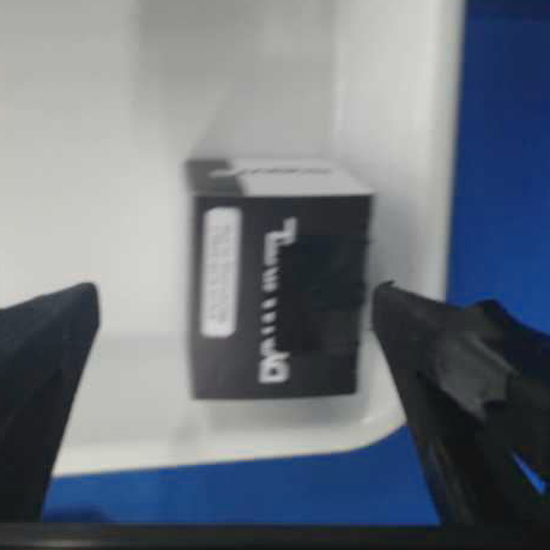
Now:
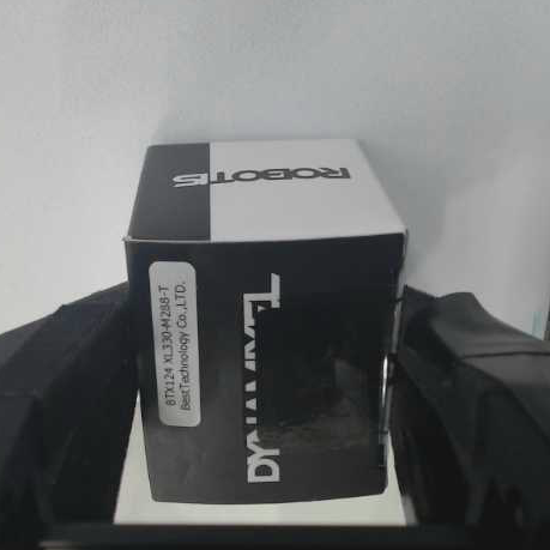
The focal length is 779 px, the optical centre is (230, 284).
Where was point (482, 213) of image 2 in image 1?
out of view
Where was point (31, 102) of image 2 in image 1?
out of view
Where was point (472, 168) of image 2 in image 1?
out of view
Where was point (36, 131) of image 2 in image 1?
out of view
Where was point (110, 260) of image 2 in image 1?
out of view
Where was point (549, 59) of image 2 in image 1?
out of view
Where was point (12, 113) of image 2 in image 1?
out of view
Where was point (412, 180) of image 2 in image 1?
out of view
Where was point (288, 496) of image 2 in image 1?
moved
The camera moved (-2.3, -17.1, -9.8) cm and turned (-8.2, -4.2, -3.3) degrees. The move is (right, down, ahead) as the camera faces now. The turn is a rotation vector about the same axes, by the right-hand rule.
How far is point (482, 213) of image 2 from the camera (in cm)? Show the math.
Same point in image 1: out of view, so can't triangulate
Estimated depth ≈ 18.7 cm
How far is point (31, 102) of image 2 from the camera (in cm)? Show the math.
Same point in image 1: out of view, so can't triangulate
Estimated depth ≈ 17.5 cm
